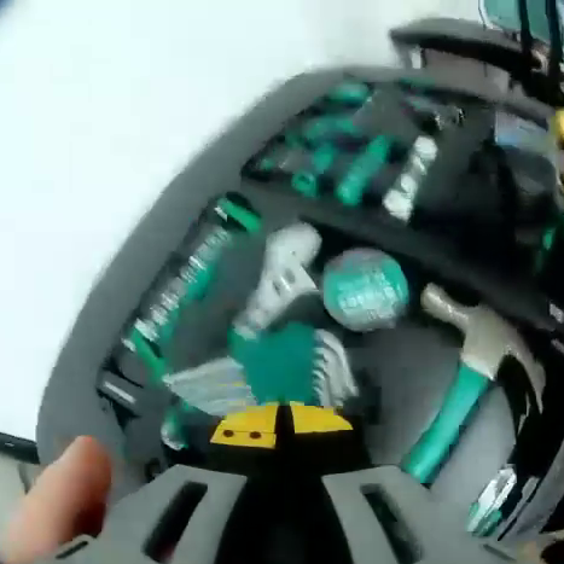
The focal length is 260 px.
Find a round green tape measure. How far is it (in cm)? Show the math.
Pixel: (366, 290)
Opposite edges: (321, 289), (410, 289)
Size in pixels = 410 − 321 = 89 px
True size ≈ 5.7 cm
Depth = focal length × true size / size in pixels = 260 × 5.7 / 89 = 16.7 cm
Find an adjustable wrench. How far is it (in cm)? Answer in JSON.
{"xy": [280, 282], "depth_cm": 18.2}
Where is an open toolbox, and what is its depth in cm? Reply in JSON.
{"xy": [92, 362], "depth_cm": 27.0}
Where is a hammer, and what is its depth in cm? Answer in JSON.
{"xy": [466, 368], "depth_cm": 11.4}
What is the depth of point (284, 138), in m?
0.27
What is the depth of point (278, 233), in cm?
20.2
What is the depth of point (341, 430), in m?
0.08
